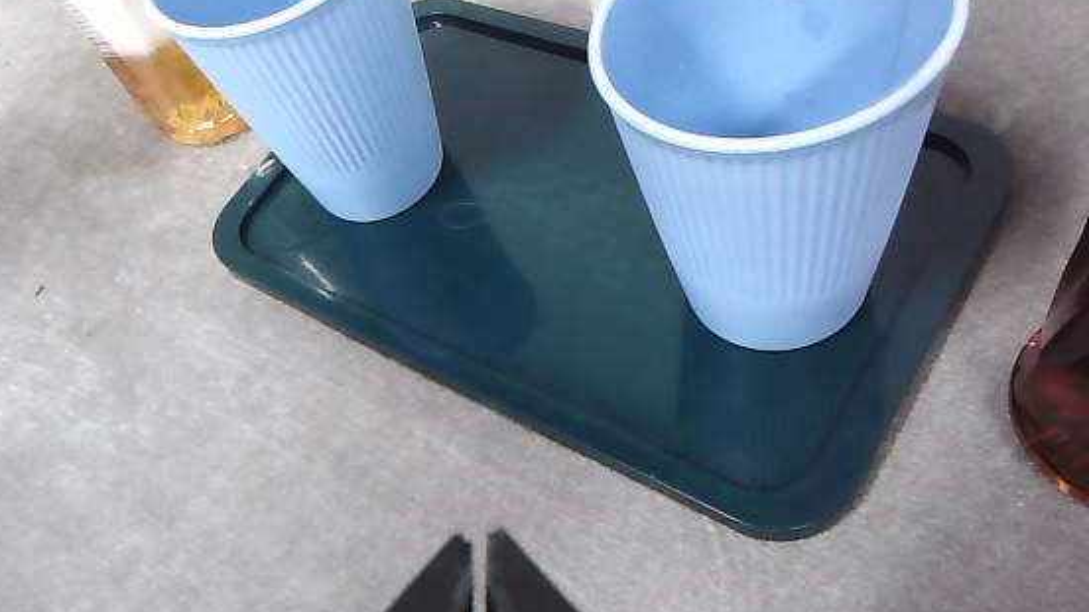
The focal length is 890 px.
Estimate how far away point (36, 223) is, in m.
0.422
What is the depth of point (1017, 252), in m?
0.281
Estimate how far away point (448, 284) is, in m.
0.333
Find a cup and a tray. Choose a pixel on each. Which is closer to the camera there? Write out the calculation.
Cup: at (770, 48), depth ~ 25.6 cm
Tray: at (522, 284), depth ~ 32.3 cm
Depths: 25.6 < 32.3
Closer: cup
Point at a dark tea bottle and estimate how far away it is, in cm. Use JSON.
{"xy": [1052, 370], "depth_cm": 22.5}
